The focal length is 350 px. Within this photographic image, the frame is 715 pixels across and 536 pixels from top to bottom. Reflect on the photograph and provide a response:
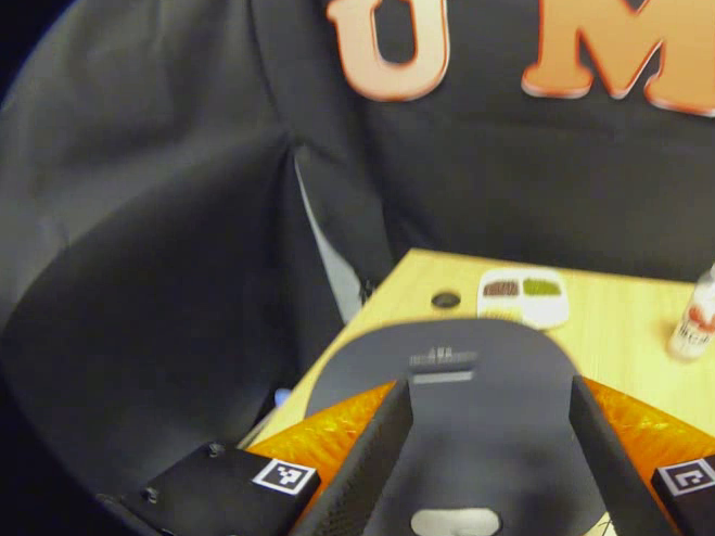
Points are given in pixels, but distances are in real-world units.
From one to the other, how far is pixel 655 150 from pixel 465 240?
48.3cm

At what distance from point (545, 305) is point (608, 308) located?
0.389 ft

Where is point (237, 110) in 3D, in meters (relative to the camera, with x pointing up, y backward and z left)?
(0.421, -0.760, 0.342)

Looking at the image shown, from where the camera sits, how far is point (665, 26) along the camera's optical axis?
0.737ft

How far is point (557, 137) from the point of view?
47.9cm

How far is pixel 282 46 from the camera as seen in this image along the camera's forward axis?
0.713 metres

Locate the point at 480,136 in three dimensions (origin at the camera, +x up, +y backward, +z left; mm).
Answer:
(284, -577, -216)

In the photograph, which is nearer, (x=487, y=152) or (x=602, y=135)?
(x=602, y=135)

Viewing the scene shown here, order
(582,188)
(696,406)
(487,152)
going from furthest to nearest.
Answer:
(487,152), (582,188), (696,406)

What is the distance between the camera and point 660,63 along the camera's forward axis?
0.274 metres

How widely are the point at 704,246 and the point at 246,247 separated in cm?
105.1

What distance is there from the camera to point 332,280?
1209 millimetres

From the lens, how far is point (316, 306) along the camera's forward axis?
1177 mm

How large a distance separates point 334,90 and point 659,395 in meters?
0.961

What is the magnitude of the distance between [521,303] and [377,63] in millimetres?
617

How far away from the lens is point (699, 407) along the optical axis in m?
0.256

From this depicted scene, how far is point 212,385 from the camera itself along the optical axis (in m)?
0.853

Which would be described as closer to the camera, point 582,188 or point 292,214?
point 582,188

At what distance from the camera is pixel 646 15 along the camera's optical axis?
9.22 inches

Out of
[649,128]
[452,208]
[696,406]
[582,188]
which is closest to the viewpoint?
[696,406]

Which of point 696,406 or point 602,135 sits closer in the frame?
point 696,406

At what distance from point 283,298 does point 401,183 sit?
1.731 ft

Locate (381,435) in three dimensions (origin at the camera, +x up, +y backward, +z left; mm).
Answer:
(-68, -112, -3)
